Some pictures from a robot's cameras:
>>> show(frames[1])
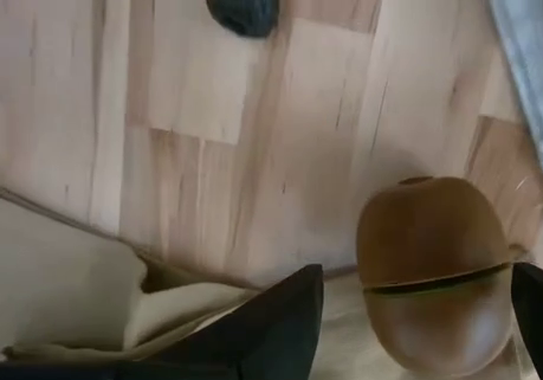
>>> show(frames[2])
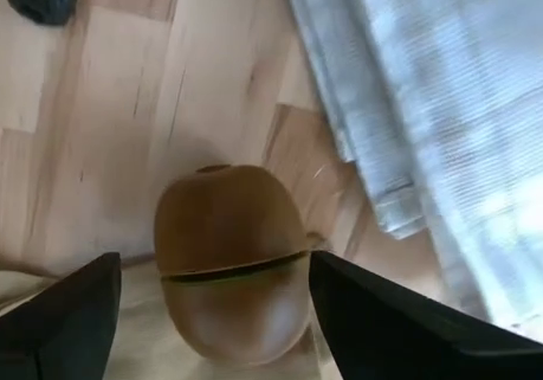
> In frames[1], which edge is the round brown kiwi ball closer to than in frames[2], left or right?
right
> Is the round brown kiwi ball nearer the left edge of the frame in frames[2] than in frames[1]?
yes
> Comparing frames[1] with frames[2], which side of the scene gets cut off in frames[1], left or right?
right
